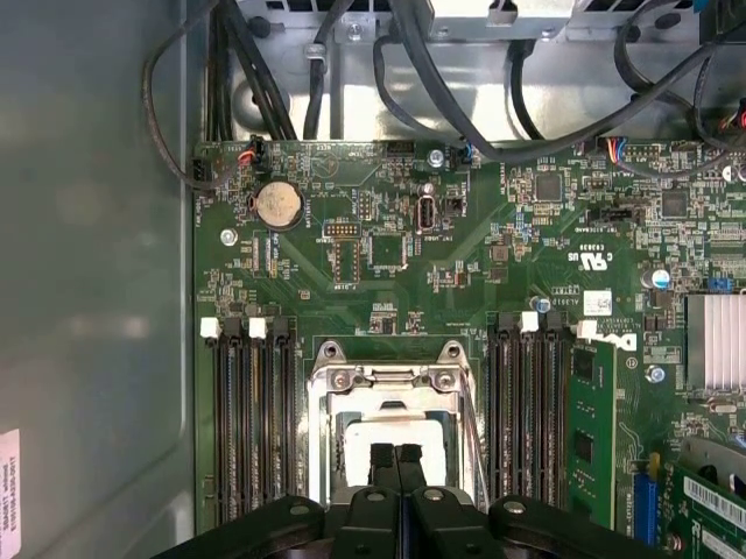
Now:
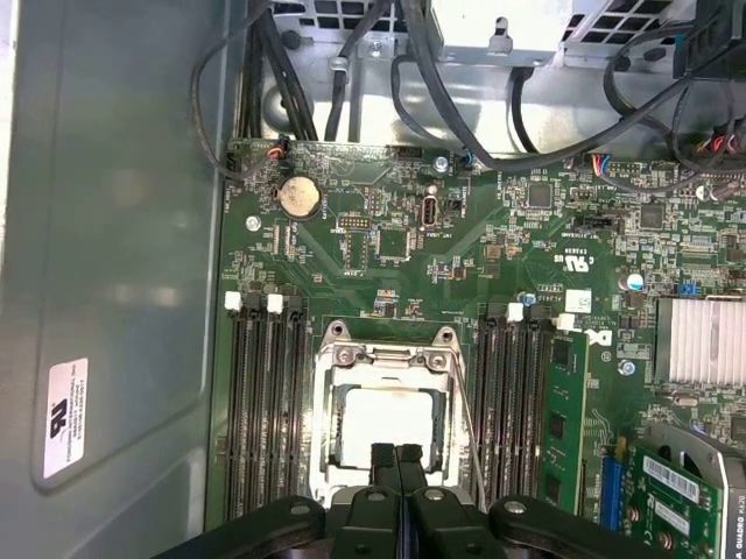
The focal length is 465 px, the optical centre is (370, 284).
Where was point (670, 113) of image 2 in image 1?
[691, 86]
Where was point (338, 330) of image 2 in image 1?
[331, 351]
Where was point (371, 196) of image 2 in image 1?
[359, 198]
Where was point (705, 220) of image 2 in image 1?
[735, 204]
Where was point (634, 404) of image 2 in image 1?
[666, 414]
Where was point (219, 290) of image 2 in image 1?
[195, 314]
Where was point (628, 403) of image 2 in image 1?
[659, 413]
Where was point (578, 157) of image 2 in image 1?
[590, 142]
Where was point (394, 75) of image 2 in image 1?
[377, 60]
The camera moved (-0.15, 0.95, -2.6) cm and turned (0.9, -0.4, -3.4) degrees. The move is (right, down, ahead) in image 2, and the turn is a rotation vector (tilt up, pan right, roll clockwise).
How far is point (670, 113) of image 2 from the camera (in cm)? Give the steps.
Same point in image 1: (691, 86)
Lens distortion: small
Corrected for the turn = (691, 86) rotated by (-0.9, 0.4, 3.4) degrees = (705, 113)
Shift in x = 705 - 670 = 35 px
Pixels from centre = 705 - 370 = 335 px
Depth = (focal length × move right - pixels from centre × move ahead) / shift = (465 × (-0.15) - 335 × (-2.6)) / 35 = (-69.75 - (-871)) / 35 = 801.25 / 35 = 22.9 cm
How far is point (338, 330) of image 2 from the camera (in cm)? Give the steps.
Same point in image 1: (331, 351)
Lens distortion: small
Corrected for the turn = (331, 351) rotated by (-0.9, 0.4, 3.4) degrees = (330, 356)
Shift in y = 356 - 330 = 26 px
Pixels from centre = 356 - 284 = 72 px
Depth = (focal length × move down - pixels from centre × move ahead) / shift = (465 × 0.95 - 72 × (-2.6)) / 26 = (441.75 - (-187.2)) / 26 = 628.95 / 26 = 24.2 cm
